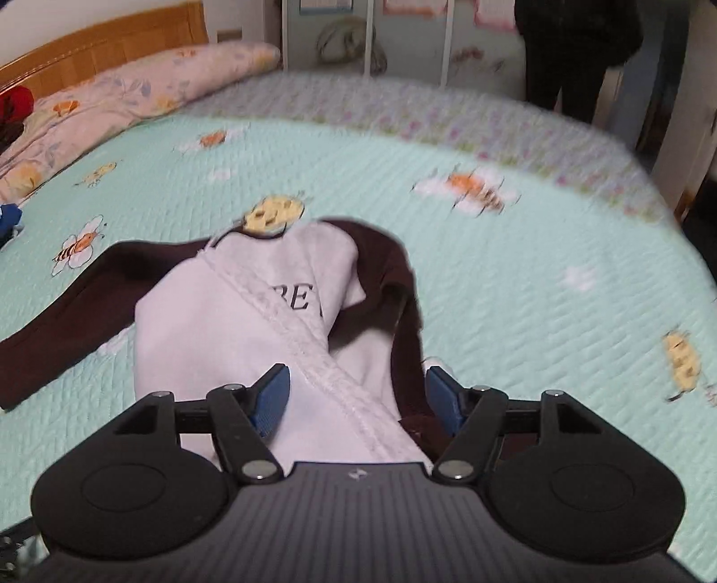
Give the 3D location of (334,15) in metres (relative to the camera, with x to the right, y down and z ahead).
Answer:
(-0.168, -1.924, 1.736)

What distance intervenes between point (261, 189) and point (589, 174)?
68.2cm

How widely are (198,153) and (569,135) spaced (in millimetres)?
1021

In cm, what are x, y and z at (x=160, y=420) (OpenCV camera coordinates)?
(-5.0, 3.2, 6.9)

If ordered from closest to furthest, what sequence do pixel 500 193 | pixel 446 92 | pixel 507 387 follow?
1. pixel 507 387
2. pixel 500 193
3. pixel 446 92

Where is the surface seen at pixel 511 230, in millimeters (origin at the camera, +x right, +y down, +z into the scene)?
(199, -81, 402)

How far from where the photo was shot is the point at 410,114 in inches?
30.68

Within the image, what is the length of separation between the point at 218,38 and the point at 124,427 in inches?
100.39

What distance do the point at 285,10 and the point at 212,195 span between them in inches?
93.65

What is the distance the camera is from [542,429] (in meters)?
0.067

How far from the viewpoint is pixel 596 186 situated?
1.780 ft

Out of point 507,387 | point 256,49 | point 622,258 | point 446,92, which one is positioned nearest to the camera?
point 507,387

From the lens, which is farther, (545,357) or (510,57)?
(510,57)

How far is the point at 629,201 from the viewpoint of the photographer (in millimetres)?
517

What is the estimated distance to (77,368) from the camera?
0.236 m

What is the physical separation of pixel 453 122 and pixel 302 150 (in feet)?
1.387

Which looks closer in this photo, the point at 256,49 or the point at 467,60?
the point at 256,49

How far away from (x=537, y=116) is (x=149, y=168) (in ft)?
3.761

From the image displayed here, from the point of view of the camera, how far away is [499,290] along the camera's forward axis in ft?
1.063

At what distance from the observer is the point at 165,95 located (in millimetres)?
933

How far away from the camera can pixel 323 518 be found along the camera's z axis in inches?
1.75

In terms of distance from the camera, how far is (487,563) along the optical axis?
0.109 ft

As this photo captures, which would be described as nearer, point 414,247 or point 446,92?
point 414,247
